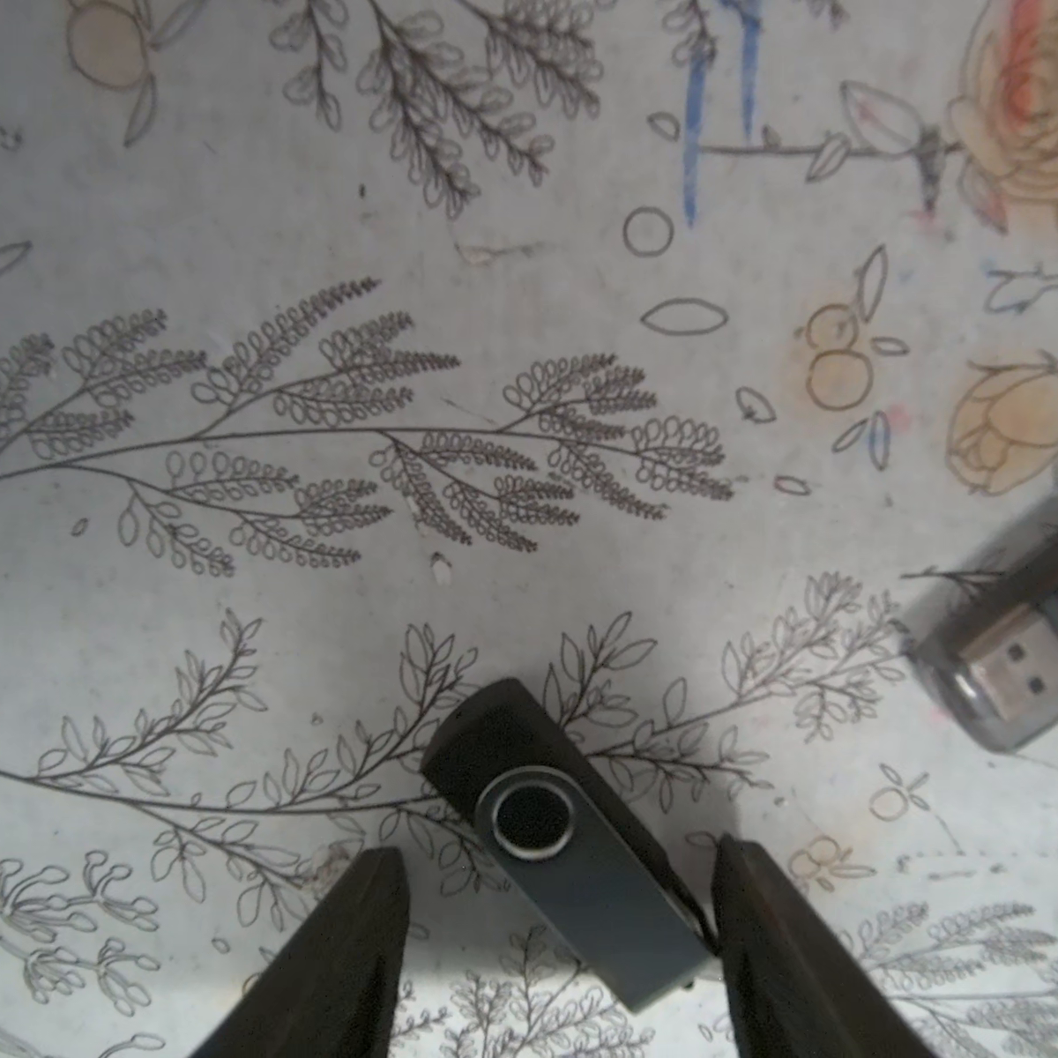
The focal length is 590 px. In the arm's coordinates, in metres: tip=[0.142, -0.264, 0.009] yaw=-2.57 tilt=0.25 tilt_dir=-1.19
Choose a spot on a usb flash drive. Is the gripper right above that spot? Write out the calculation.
Usb flash drive: pixel (574, 860)
Going straight down, the gripper lands at: (545, 863)
Error right in the picture ~ 0.003 m
Error up in the picture ~ 0.007 m
Picture right, in the arm's axes = (cos(yaw), sin(yaw)) = (cos(-2.57), sin(-2.57)) = (-0.841, -0.541)
Picture up, in the arm's axes = (-sin(yaw), cos(yaw)) = (0.541, -0.841)
Move = error right * picture right + error up * picture up = 0.003 * (-0.841, -0.541) + 0.007 * (0.541, -0.841) = (0.001, -0.008) m
New position = tip + move = (0.142, -0.264) + (0.001, -0.008) = (0.143, -0.272) m
Length of the move = sqrt(0.001**2 + (-0.008)**2) = 0.008 m
Lined up (within 0.02 m)? 0.008 < 0.02, so yes
